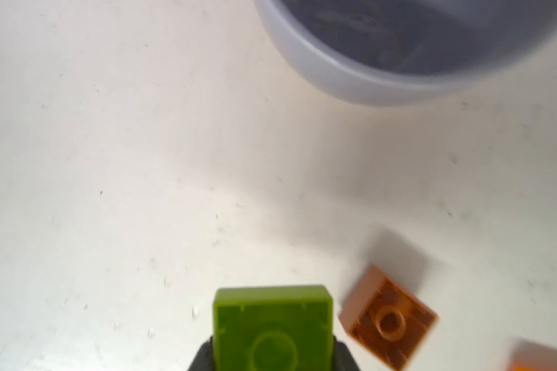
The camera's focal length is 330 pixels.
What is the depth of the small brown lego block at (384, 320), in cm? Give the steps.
Real size ≈ 3.1 cm
Endpoints: (364, 346), (407, 291)
Apparent size = √((407 - 364)² + (346 - 291)²) = 70 px
Distance from the camera = focal length × real size / apparent size = 330 × 3.1 / 70 = 14.6 cm
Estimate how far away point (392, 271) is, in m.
0.17
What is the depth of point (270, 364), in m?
0.08
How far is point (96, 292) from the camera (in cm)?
16.9
